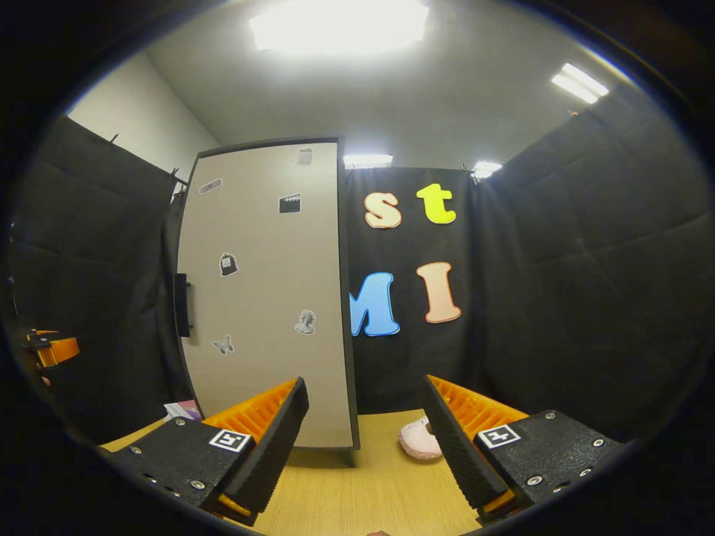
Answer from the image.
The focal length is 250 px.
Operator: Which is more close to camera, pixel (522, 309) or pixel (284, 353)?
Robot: Pixel (284, 353).
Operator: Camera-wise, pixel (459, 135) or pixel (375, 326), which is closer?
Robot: Pixel (375, 326).
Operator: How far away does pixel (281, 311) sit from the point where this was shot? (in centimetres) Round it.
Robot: 30 cm.
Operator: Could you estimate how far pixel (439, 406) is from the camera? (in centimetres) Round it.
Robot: 11 cm.
